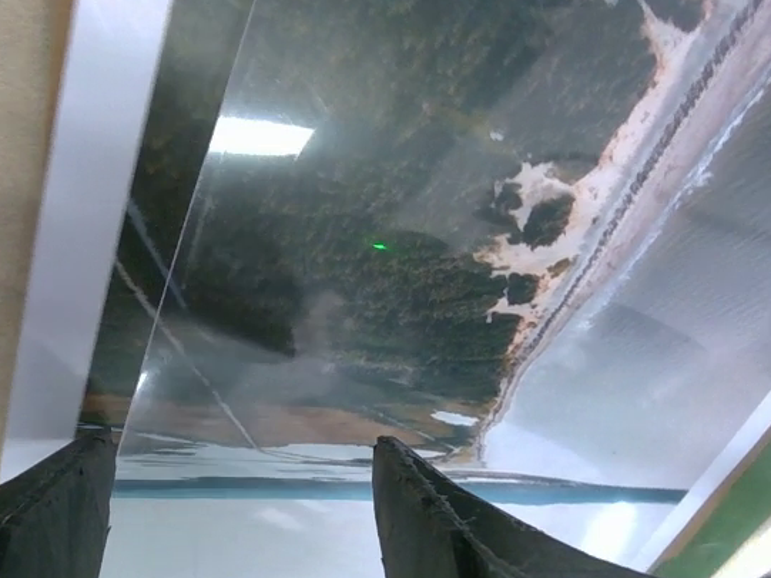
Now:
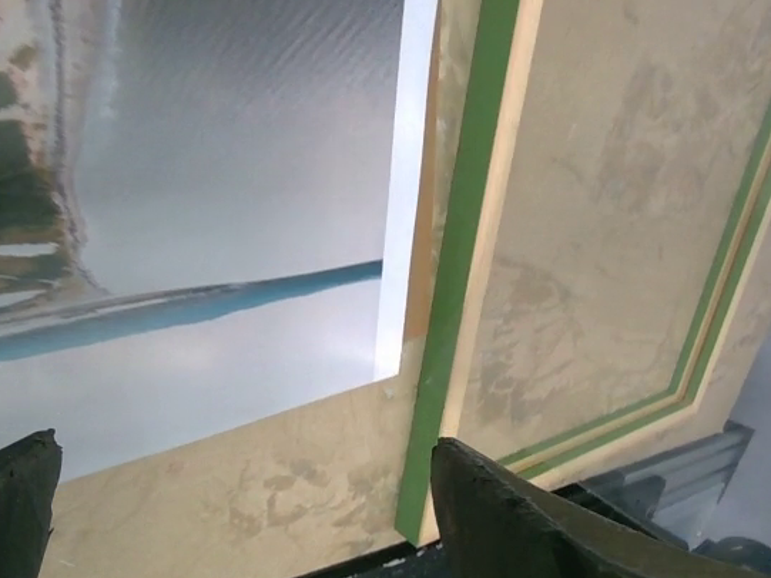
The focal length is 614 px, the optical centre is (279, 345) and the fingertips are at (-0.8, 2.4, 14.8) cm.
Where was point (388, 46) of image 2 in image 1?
out of view
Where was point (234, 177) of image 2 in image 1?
[634, 397]
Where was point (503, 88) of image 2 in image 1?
out of view
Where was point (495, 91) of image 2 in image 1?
out of view
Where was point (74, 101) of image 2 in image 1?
[568, 310]
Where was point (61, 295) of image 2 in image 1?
[453, 460]
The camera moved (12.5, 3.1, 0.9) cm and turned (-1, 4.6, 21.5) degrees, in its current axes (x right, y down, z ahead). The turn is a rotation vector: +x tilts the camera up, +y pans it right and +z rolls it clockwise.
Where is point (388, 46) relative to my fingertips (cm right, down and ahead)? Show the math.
In image 1: out of view, so can't triangulate
Depth ≈ 23.9 cm
Right of the camera ≈ 4.3 cm
Down from the camera ≈ -11.8 cm
Offset = (right, down, depth) - fingertips = (4.3, -11.8, 23.9) - (-0.8, 2.4, 14.8) = (5.1, -14.2, 9.1) cm
Is that point where the fingertips would close? no
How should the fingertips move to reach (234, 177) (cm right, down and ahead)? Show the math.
In image 1: (634, 397)
Lens distortion: small
Corrected for the turn = (634, 397) rotated by (1, -4.6, -21.5) degrees = (565, 265)
Disparity in x = 565 - 234 = 331 px
Pixels from centre = 565 - 279 = 286 px
Depth = (focal length · move right - pixels from centre · move ahead) / disparity = (614 · 12.5 - 286 · 0.9) / 331 = (7675 - 257.4) / 331 = 7417.6 / 331 = 22.4 cm
Right of the camera = (x - centre x) · depth / focal length = (234 - 279) · 22.4 / 614 = -1.6 cm
Down from the camera = (y - centre y) · depth / focal length = (177 - 345) · 22.4 / 614 = -6.1 cm
Offset = (right, down, depth) - fingertips = (-1.6, -6.1, 22.4) - (-0.8, 2.4, 14.8) = (-0.8, -8.5, 7.6) cm
Is that point where the fingertips would close? no
